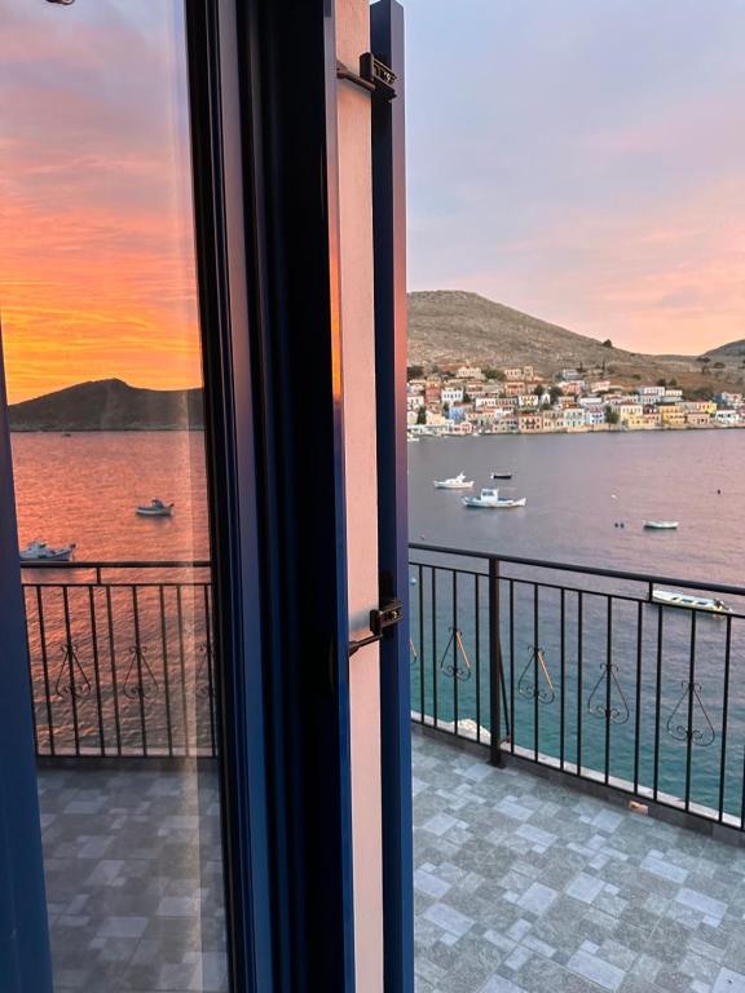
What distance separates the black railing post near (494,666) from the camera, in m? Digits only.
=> 4.24
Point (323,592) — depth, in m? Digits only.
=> 2.21
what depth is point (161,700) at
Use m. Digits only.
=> 2.07
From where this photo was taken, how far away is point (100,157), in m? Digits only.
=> 1.91
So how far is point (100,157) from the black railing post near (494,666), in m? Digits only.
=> 3.01
